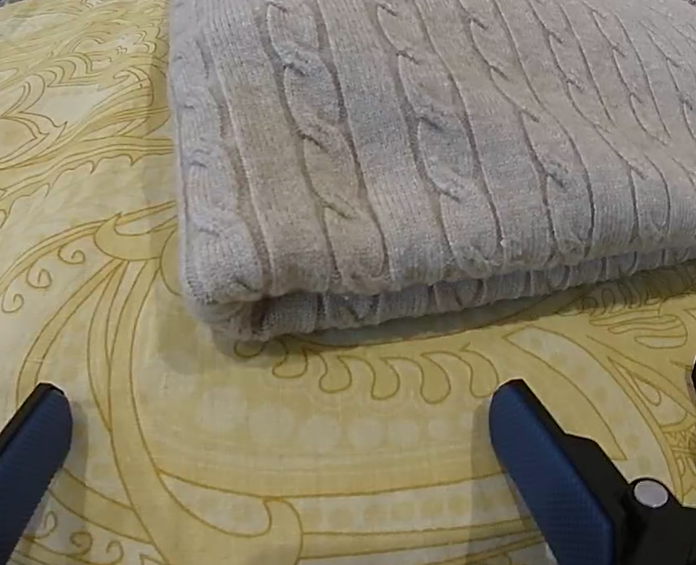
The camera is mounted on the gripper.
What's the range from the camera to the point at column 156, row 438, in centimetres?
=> From the viewpoint of this photo, the point at column 156, row 438 is 10.7 centimetres away.
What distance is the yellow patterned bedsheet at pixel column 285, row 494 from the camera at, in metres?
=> The camera sees the yellow patterned bedsheet at pixel column 285, row 494 at a depth of 0.104 metres.
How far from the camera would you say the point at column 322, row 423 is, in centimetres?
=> The point at column 322, row 423 has a depth from the camera of 11.5 centimetres.
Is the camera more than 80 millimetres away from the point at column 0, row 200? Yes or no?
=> Yes
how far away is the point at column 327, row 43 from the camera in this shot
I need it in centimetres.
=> The distance from the camera to the point at column 327, row 43 is 11.5 centimetres.
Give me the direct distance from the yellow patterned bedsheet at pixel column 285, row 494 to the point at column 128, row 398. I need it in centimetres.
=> The Euclidean distance from the yellow patterned bedsheet at pixel column 285, row 494 to the point at column 128, row 398 measures 4.4 centimetres.
